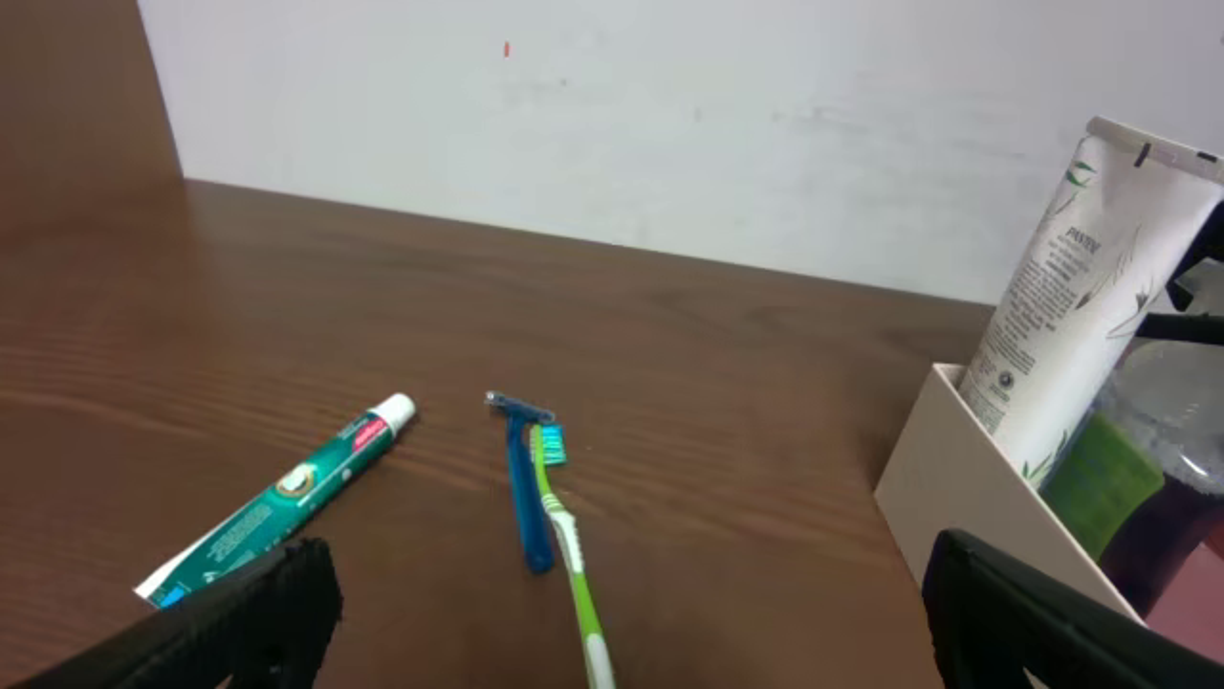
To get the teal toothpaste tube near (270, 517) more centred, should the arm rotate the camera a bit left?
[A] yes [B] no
[A] yes
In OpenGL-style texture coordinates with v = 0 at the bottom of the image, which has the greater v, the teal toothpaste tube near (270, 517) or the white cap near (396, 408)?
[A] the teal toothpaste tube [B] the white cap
[B] the white cap
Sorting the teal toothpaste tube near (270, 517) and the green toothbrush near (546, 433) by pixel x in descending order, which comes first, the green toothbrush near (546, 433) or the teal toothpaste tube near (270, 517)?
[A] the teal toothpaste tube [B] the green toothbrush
[B] the green toothbrush
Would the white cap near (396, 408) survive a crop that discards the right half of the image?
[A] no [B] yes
[B] yes
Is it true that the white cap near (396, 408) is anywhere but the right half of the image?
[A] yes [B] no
[A] yes
